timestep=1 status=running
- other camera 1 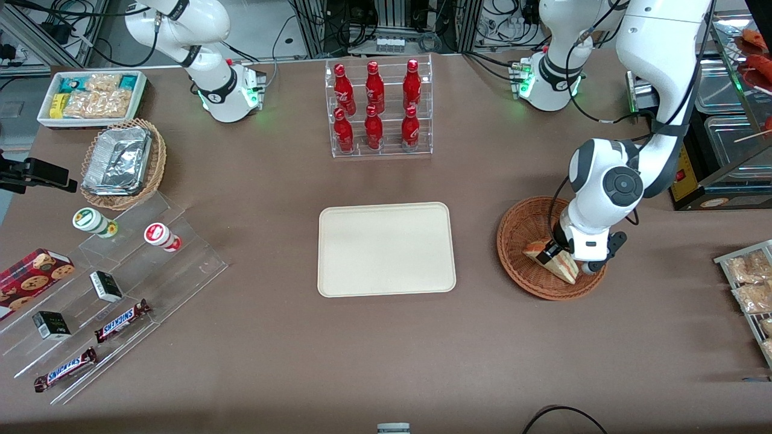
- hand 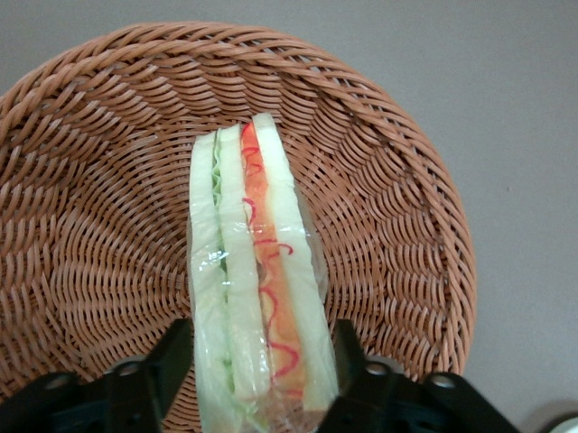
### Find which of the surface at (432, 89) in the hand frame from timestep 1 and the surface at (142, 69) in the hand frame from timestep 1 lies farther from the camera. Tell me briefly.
The surface at (432, 89) in the hand frame from timestep 1 is deeper.

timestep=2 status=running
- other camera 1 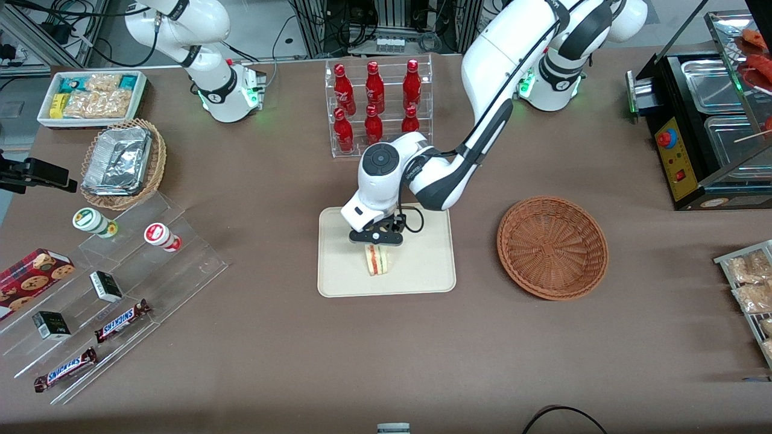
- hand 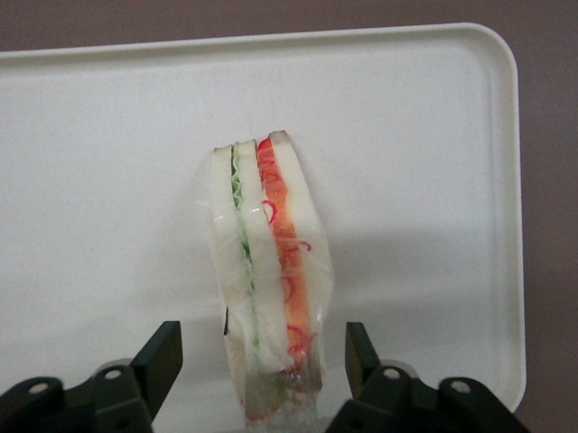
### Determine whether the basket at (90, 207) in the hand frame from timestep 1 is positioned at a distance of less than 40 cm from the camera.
Yes.

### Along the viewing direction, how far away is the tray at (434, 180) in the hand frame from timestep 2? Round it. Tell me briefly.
About 23 cm.

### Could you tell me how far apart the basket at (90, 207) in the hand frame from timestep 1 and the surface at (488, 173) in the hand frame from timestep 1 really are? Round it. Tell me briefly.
Approximately 26 cm.

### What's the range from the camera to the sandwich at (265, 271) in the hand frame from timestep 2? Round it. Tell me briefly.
The sandwich at (265, 271) in the hand frame from timestep 2 sits about 15 cm away.

